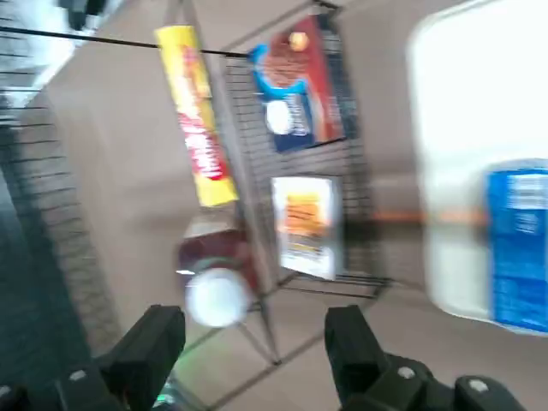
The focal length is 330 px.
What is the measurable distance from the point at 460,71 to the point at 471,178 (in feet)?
0.418

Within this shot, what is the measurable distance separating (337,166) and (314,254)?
143mm

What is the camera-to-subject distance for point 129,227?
104.9 centimetres

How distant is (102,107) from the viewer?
37.87 inches

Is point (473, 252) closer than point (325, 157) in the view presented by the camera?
Yes

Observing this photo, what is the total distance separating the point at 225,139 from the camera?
662 millimetres

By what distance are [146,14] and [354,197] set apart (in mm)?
613

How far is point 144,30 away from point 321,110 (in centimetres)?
54.1

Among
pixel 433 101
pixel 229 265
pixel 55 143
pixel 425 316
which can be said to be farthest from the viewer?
pixel 55 143

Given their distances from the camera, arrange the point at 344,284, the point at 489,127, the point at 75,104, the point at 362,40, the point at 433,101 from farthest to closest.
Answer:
1. the point at 75,104
2. the point at 344,284
3. the point at 362,40
4. the point at 433,101
5. the point at 489,127

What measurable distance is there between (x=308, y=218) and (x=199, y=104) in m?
0.243

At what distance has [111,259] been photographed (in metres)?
1.217

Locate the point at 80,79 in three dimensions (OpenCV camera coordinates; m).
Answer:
(-0.599, -0.398, 1.005)

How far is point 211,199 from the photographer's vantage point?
37.8 cm

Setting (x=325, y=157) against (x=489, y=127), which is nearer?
(x=489, y=127)

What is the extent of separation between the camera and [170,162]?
807 mm

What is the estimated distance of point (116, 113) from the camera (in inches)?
36.19

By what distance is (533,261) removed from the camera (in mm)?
332

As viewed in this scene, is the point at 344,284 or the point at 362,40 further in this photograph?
the point at 344,284

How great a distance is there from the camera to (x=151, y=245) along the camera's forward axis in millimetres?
985

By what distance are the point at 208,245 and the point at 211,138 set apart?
0.125m

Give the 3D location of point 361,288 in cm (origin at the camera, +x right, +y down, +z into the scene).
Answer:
(13.9, 13.0, 54.3)

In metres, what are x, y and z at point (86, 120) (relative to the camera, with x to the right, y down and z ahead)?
(-0.607, -0.284, 1.052)
